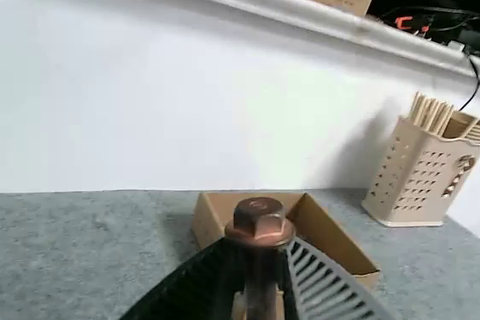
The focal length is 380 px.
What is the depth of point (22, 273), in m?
0.343
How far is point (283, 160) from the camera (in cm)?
61.9
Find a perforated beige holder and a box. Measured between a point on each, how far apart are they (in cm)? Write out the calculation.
Perforated beige holder: at (427, 175), depth ≈ 62.2 cm
Box: at (329, 230), depth ≈ 50.3 cm
Gap across the image ≈ 18.9 cm
Depth gap = 62.2 − 50.3 = 11.9 cm
Total distance = √(gap across the image² + depth gap²) = √(18.9² + 11.9²) = 22.3 cm
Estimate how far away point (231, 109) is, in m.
0.524
